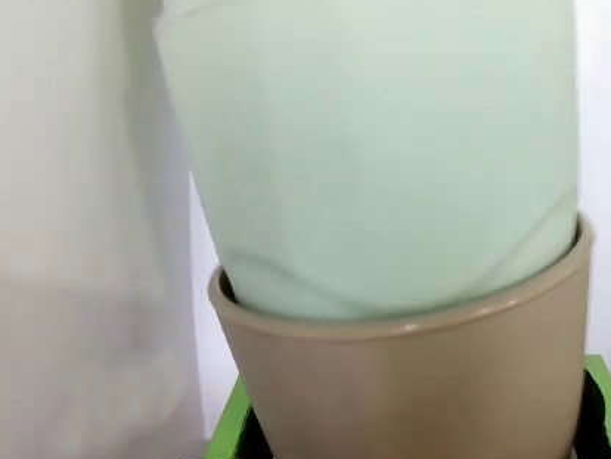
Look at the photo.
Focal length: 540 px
Prompt: Quick one: depth of the tan cup located at (409, 413)? Use a full sentence.
Response: The tan cup located at (409, 413) sits 78 mm from the camera.

Prompt: Tell me the distance between point (297, 332) and the tan cup located at (409, 413). Use a full sentence.
Response: The real-world distance between point (297, 332) and the tan cup located at (409, 413) is approximately 22 mm.

Prompt: Estimate the camera's range to point (297, 332). Use a full sentence.
Response: Seen from the camera, point (297, 332) lies at a depth of 79 mm.

Prompt: Estimate the distance from the camera to point (440, 360). Use a full sentence.
Response: The distance from the camera to point (440, 360) is 74 mm.

Prompt: depth from camera for point (446, 390)
Use a full sentence.
Response: From the viewpoint of this photo, point (446, 390) is 76 mm away.

Prompt: What's the camera depth reading for point (419, 405)? Use a full sentence.
Response: Point (419, 405) lies at roughly 77 mm from the camera.

Prompt: Estimate the true distance between point (440, 360) and point (419, 405). Use a full sentence.
Response: From point (440, 360) to point (419, 405) it is 9 mm.

Prompt: Could you tell me how far apart point (390, 381) and point (442, 433) really are? Use a full sentence.
Response: From point (390, 381) to point (442, 433) it is 14 mm.

